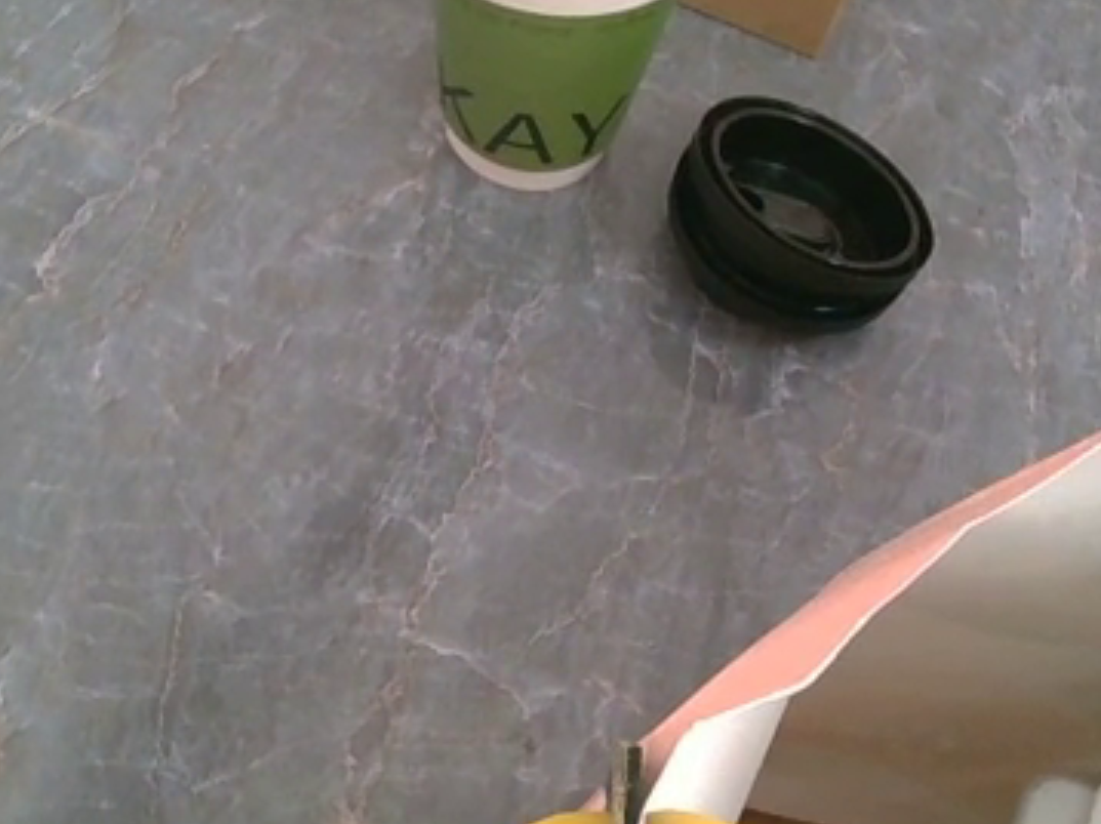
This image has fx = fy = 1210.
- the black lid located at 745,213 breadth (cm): 8.5
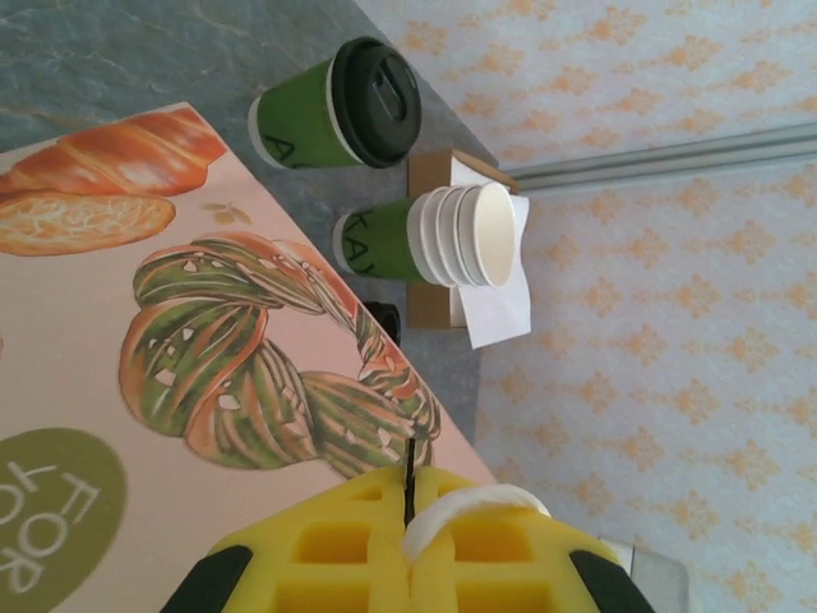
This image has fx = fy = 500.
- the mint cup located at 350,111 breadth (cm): 7.5
